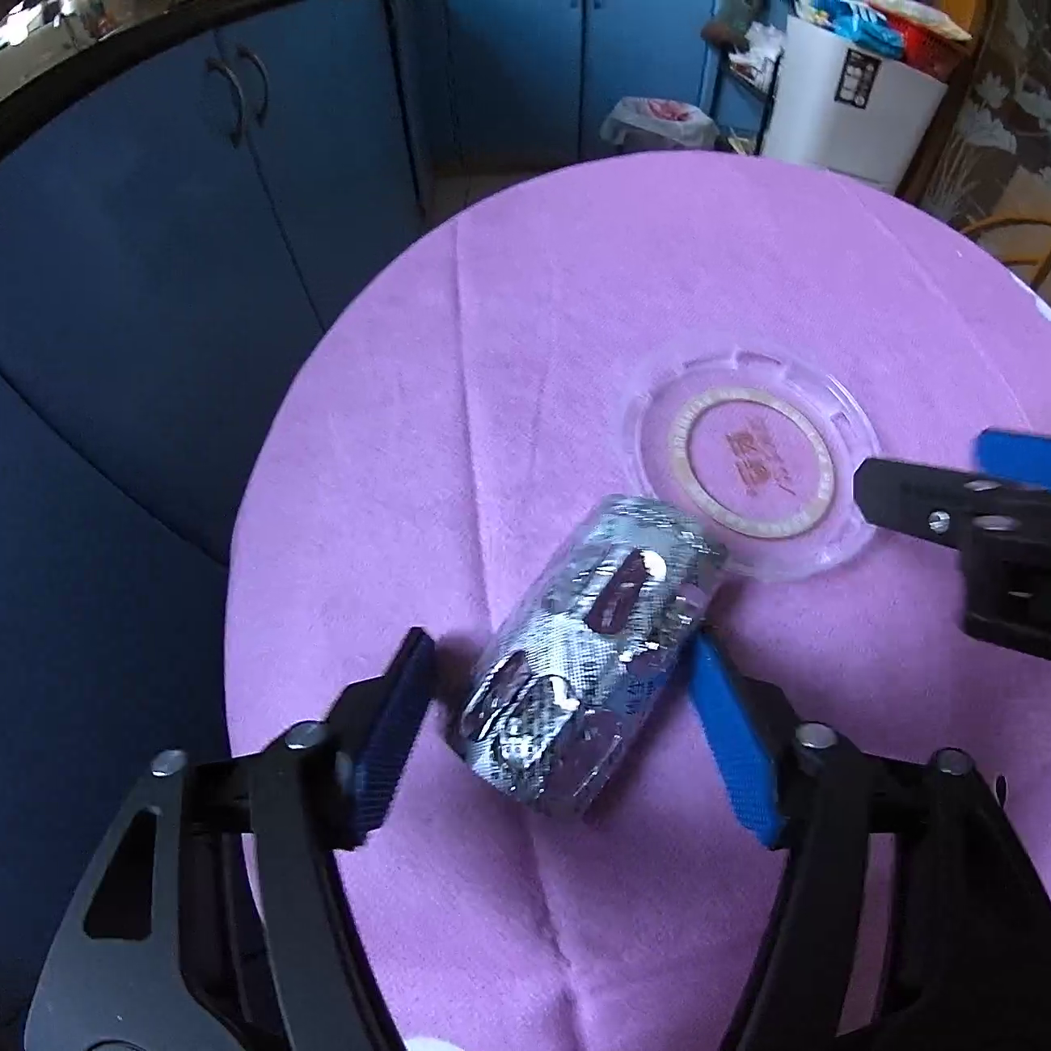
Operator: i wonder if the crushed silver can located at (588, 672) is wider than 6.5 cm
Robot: no
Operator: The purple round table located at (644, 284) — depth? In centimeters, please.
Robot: 18.4
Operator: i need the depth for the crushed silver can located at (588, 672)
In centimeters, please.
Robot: 9.9
